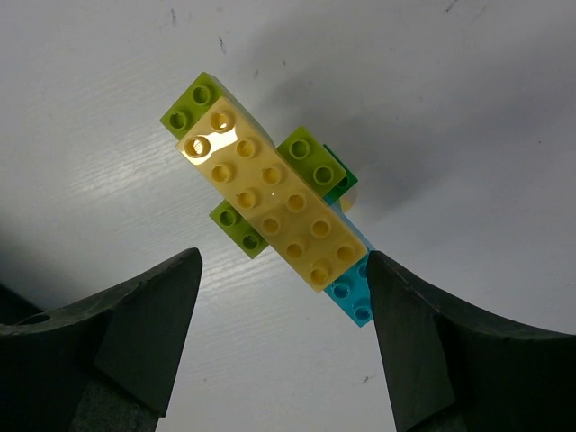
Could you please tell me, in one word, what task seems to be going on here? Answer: Building
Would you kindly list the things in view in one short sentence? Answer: I can see yellow, green and blue toy bricks joined together on a pale surface, with dark gripper fingers at the edge.
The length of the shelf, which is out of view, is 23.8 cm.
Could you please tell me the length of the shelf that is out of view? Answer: The shelf is 23.8 cm long.
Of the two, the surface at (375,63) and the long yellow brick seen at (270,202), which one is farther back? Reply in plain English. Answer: That's the surface at (375,63).
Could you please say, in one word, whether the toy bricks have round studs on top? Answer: Yes
